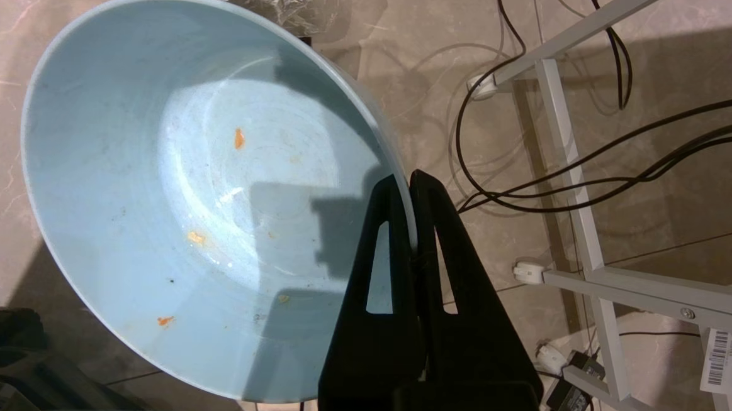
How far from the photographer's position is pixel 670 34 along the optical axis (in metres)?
0.813

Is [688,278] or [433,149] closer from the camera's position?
[433,149]

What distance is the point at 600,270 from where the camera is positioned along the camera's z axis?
0.567m

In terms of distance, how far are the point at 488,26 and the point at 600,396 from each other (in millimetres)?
645

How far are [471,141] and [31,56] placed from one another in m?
0.672

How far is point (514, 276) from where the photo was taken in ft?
2.455

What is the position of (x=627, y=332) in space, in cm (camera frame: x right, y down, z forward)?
(51.5, 25.1, 78.5)

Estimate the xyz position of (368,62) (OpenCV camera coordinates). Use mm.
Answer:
(4, -236, 668)

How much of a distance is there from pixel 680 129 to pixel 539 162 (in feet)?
1.185

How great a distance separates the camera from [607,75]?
776mm

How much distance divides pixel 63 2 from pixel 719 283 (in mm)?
1281

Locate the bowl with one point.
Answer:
(179, 188)

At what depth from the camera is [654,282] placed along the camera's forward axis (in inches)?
18.78

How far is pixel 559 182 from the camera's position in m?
0.760

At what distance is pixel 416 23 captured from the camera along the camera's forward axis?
68.8 centimetres

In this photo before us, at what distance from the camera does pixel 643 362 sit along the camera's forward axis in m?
0.803

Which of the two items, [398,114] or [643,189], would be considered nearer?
[398,114]

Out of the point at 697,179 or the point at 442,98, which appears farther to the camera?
the point at 697,179
